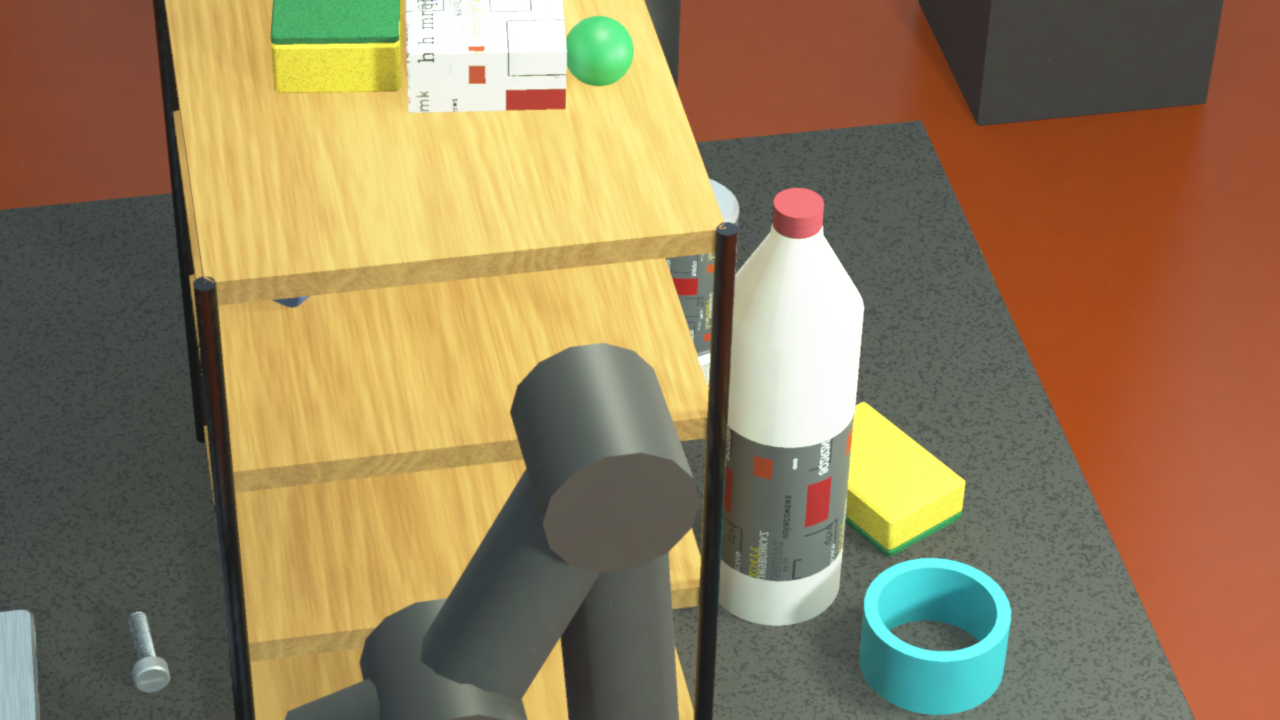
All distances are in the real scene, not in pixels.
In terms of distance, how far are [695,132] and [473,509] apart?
1.755 meters

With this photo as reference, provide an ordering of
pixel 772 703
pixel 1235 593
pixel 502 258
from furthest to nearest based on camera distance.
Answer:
1. pixel 1235 593
2. pixel 772 703
3. pixel 502 258

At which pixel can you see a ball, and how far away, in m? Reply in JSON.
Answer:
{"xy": [599, 51], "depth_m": 1.665}

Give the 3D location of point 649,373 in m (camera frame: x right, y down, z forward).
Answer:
(0.004, 0.006, 1.331)

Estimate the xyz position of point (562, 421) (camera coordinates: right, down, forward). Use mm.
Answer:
(-34, 27, 1293)

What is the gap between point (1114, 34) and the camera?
3.487 meters

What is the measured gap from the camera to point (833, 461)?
1871 millimetres

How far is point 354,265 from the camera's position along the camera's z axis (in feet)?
5.125

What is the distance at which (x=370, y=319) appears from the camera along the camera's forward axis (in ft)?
5.701

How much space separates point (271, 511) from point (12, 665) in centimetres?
21.9

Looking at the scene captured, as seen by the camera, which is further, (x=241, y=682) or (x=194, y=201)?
(x=241, y=682)

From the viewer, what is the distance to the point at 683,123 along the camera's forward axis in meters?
1.667

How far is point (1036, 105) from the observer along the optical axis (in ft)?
11.588

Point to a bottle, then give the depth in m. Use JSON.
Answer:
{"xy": [789, 420], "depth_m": 1.834}

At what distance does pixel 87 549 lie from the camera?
1.989 m

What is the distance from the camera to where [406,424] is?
65.62 inches

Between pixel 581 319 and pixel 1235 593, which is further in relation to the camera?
pixel 1235 593

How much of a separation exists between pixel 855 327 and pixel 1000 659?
0.242 m

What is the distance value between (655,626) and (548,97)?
1.349ft
